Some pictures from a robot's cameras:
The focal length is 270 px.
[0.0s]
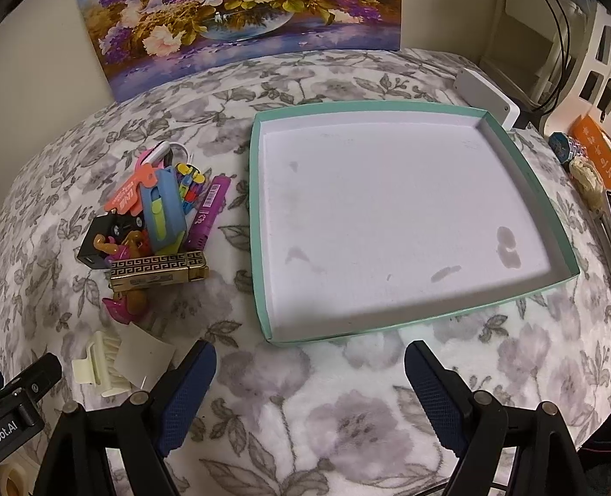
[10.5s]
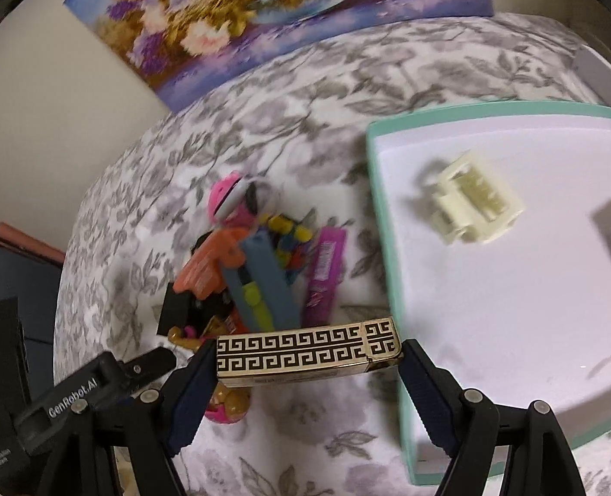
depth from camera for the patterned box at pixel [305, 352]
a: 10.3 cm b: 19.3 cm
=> a
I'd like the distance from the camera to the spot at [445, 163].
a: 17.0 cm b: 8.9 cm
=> a
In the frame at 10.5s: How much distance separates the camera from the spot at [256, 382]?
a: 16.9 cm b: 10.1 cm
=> b
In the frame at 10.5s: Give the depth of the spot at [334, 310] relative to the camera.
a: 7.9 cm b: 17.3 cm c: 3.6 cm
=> b
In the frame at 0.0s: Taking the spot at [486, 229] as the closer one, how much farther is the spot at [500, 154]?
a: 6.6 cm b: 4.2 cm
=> b
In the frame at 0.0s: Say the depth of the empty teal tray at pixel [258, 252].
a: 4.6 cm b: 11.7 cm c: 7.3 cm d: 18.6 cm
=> d
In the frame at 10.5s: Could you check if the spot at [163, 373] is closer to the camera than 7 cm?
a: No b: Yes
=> a
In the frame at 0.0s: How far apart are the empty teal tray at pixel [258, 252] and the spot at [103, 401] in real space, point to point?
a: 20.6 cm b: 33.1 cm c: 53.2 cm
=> a
